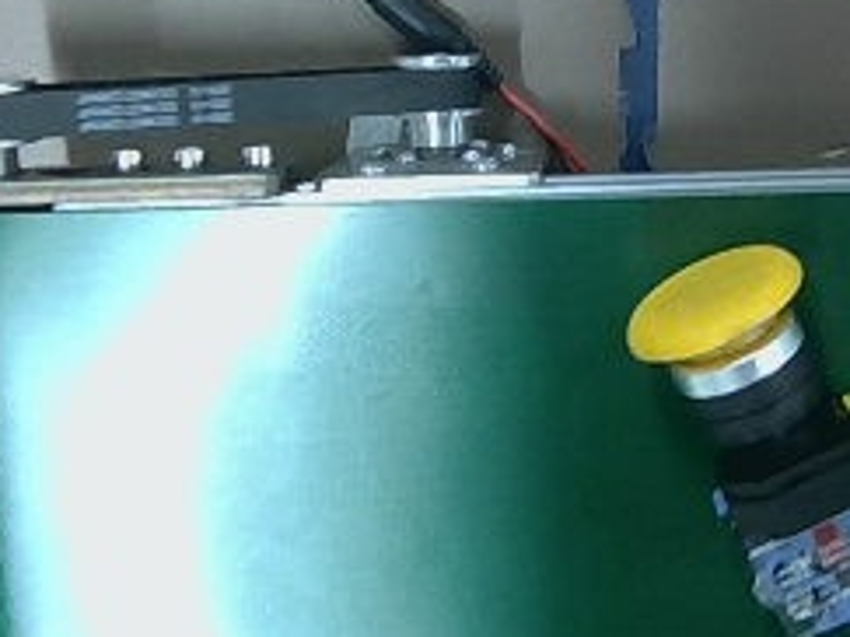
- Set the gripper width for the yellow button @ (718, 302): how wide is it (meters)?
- 0.021 m
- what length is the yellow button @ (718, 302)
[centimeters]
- 4.1 cm
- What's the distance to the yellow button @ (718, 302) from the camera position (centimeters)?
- 34.9 cm
